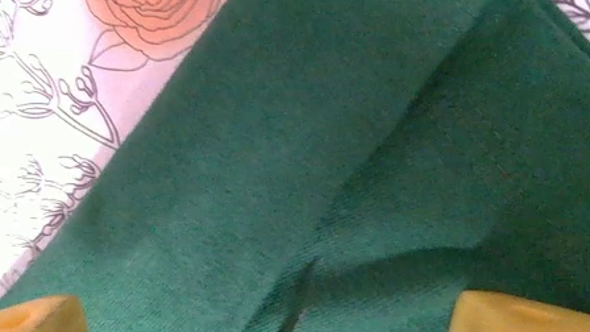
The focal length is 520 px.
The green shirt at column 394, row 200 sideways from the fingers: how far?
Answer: right: 2.1 centimetres
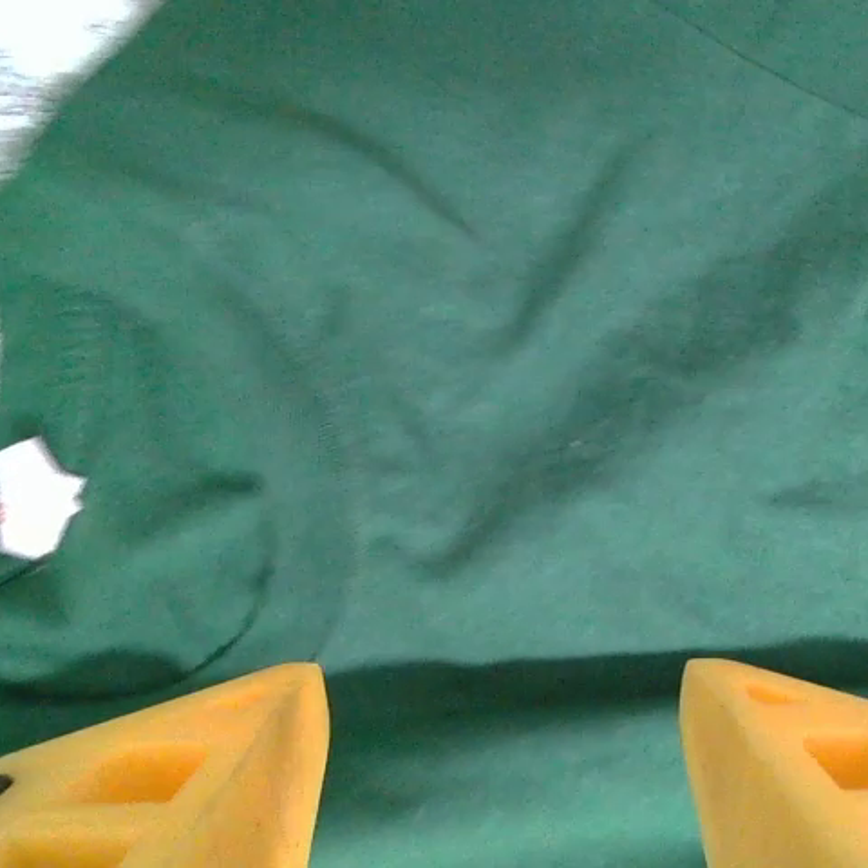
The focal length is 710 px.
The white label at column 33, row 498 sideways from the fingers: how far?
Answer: left: 13.6 centimetres
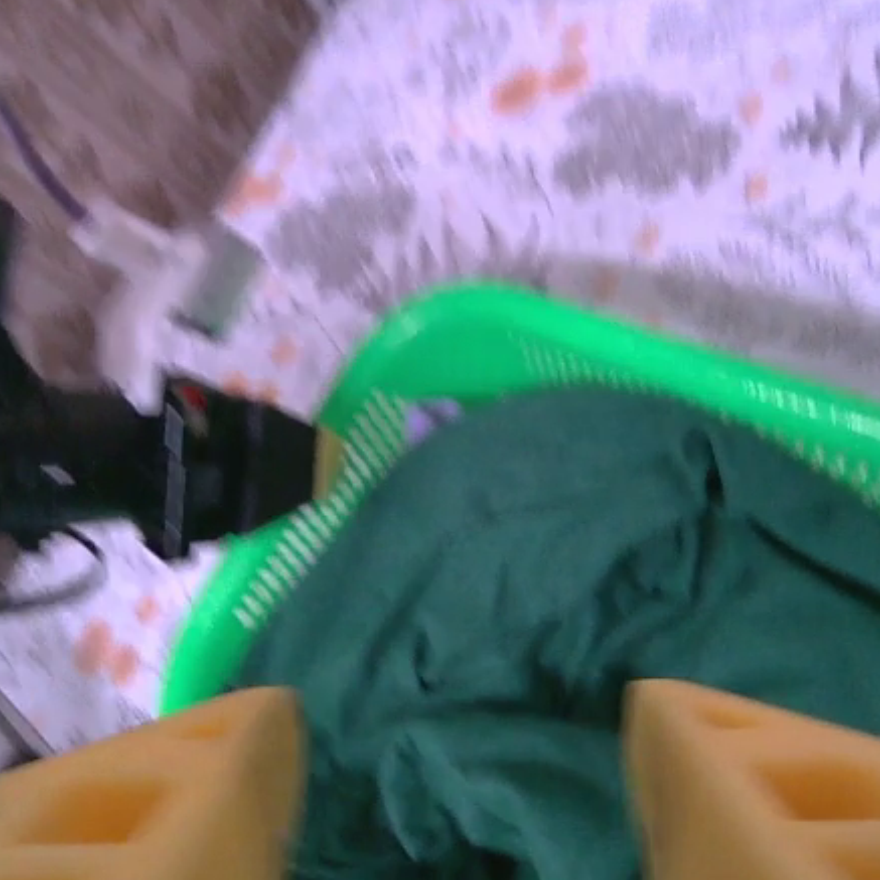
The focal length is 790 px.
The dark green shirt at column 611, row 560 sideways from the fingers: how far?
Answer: right: 6.2 centimetres
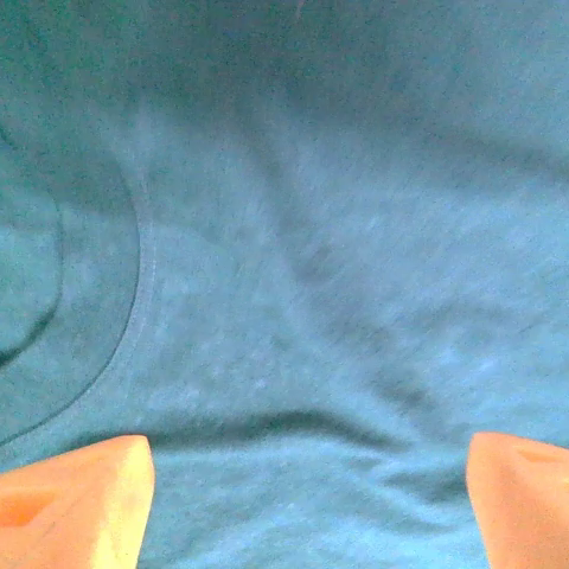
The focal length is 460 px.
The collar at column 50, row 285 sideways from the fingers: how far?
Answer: left: 8.1 centimetres
